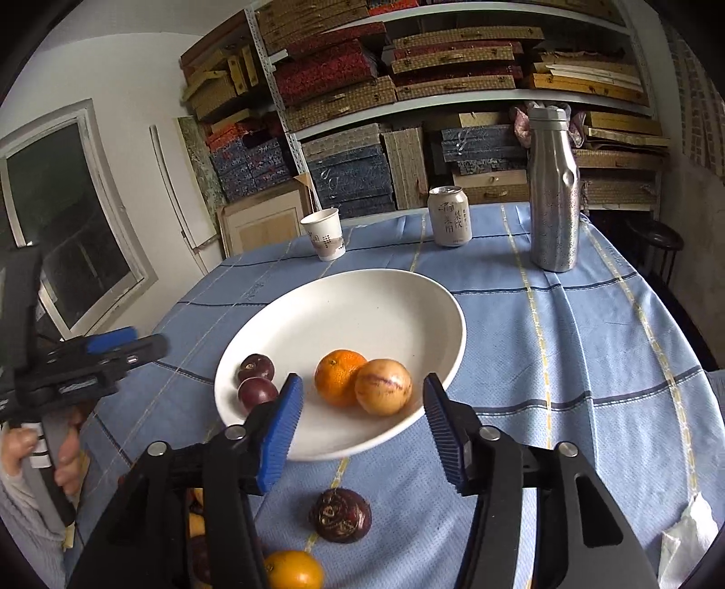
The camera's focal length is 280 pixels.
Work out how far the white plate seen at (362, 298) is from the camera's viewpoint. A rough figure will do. The camera is separated from the white plate seen at (362, 298) by 35 cm.
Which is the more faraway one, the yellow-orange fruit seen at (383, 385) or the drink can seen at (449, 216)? Of the two, the yellow-orange fruit seen at (383, 385) and the drink can seen at (449, 216), the farther is the drink can.
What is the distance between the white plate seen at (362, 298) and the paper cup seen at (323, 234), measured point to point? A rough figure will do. Taking depth into account, the white plate seen at (362, 298) and the paper cup seen at (323, 234) are 19 cm apart.
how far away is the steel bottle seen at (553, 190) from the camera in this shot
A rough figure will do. The distance from the camera to the steel bottle seen at (553, 190) is 26 cm.
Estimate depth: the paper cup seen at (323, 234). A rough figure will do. The paper cup seen at (323, 234) has a depth from the camera of 48 cm.
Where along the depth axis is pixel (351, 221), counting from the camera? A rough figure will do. The distance between the lens and pixel (351, 221) is 140 cm.
